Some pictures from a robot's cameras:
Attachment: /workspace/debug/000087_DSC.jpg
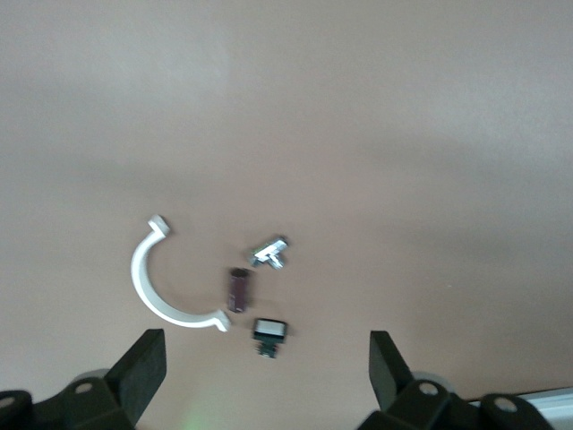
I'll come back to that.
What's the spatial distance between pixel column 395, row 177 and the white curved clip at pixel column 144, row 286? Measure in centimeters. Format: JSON {"value_cm": 40.2}
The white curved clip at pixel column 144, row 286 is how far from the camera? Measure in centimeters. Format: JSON {"value_cm": 52.7}
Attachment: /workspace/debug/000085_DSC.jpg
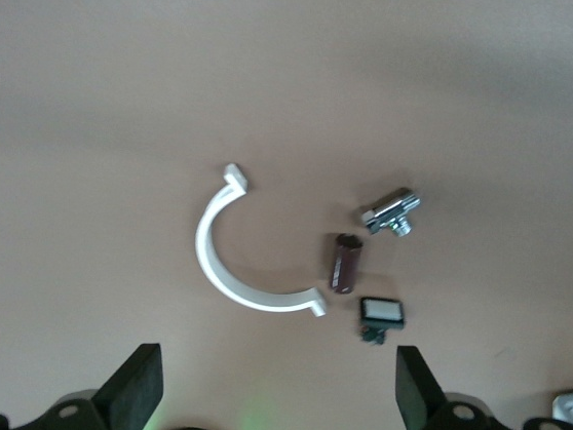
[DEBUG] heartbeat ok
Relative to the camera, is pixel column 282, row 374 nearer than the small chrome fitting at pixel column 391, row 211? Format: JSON {"value": false}
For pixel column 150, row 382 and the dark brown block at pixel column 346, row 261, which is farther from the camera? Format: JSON {"value": "dark brown block at pixel column 346, row 261"}
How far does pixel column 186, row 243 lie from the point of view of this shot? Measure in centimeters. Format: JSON {"value_cm": 45.1}
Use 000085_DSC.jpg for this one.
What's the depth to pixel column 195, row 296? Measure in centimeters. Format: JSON {"value_cm": 48.9}
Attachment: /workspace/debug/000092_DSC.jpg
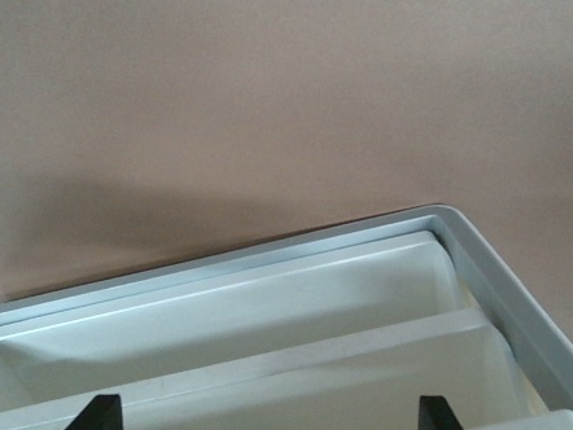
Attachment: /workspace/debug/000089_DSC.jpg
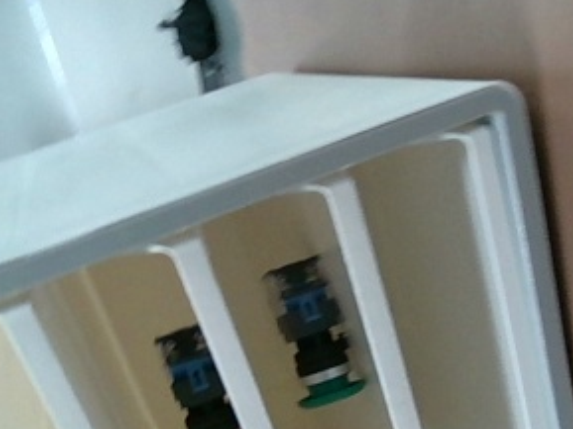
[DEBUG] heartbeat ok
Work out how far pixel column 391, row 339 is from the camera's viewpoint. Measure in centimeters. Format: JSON {"value_cm": 33.8}
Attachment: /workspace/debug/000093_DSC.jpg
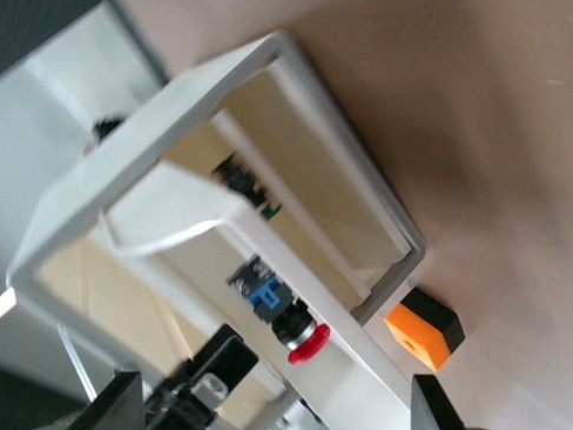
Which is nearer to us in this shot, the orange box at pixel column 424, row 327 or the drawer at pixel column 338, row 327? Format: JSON {"value": "drawer"}
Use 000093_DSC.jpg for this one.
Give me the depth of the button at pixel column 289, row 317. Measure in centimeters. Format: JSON {"value_cm": 32.0}
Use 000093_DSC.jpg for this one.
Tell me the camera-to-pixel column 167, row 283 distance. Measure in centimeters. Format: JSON {"value_cm": 38.0}
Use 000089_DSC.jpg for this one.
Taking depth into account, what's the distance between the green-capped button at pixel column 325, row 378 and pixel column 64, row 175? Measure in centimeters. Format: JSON {"value_cm": 18.3}
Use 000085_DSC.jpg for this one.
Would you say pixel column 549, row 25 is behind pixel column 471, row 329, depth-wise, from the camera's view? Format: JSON {"value": false}
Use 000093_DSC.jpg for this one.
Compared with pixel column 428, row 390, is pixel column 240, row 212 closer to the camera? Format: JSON {"value": false}
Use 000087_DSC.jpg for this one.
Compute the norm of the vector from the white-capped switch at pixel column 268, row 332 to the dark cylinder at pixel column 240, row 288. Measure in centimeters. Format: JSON {"value_cm": 8.3}
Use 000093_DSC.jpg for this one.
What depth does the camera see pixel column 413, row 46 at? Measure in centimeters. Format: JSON {"value_cm": 28.1}
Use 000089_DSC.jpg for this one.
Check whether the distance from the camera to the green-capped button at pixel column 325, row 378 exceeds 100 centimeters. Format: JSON {"value": false}
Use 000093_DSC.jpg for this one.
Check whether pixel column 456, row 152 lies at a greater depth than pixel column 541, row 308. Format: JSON {"value": false}
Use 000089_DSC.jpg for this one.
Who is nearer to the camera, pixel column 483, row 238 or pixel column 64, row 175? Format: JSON {"value": "pixel column 483, row 238"}
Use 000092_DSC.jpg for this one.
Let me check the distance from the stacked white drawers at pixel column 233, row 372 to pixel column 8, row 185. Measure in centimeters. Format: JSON {"value_cm": 15.4}
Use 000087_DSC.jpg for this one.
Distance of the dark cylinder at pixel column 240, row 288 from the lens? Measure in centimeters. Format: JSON {"value_cm": 50.5}
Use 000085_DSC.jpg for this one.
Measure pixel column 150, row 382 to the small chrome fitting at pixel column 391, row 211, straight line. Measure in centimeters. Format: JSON {"value_cm": 30.3}
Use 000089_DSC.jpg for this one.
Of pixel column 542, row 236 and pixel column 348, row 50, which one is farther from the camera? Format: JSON {"value": "pixel column 348, row 50"}
